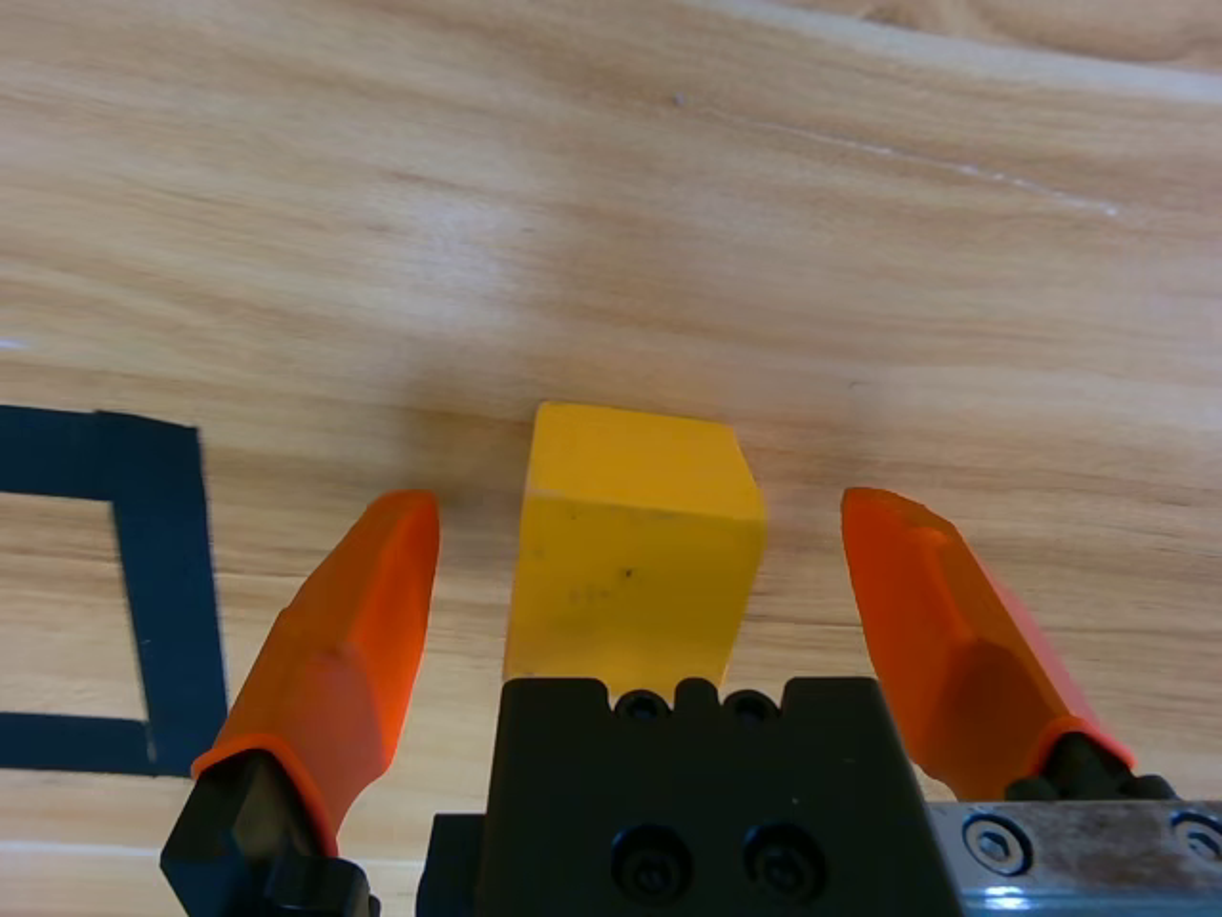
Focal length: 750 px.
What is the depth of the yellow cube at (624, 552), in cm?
12.0
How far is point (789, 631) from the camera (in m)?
0.179
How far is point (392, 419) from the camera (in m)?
0.149
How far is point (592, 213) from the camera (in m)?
0.133
